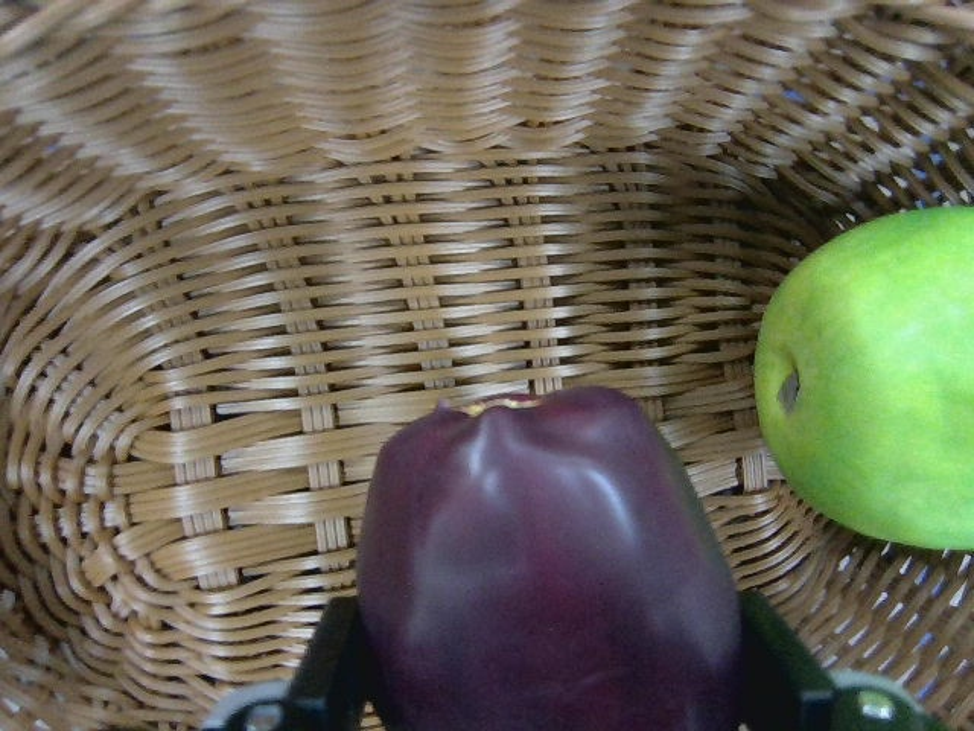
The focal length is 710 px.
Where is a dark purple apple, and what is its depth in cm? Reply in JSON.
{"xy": [547, 564], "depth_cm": 13.6}
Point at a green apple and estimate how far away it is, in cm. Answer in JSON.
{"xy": [875, 381], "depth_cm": 15.5}
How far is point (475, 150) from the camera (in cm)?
19.3
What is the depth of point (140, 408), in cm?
19.0
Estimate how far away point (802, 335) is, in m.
0.171
